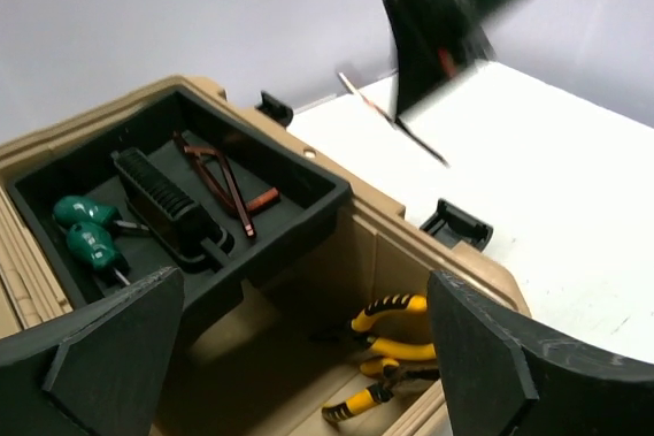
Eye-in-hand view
Q1. Can you tell how far the brown hex key is from the camera? I need it in cm. Answer in a sentence.
A1. The range from the camera to the brown hex key is 39.8 centimeters.

Q2. Any idea how wide the stubby green-handled screwdriver at column 91, row 246 is? I need it in cm. Answer in a sentence.
A2. The stubby green-handled screwdriver at column 91, row 246 has a width of 3.0 centimeters.

Q3. Longest visible extent of the stubby green-handled screwdriver at column 91, row 246? I need it in cm. Answer in a sentence.
A3. From one end to the other, the stubby green-handled screwdriver at column 91, row 246 is roughly 6.1 centimeters.

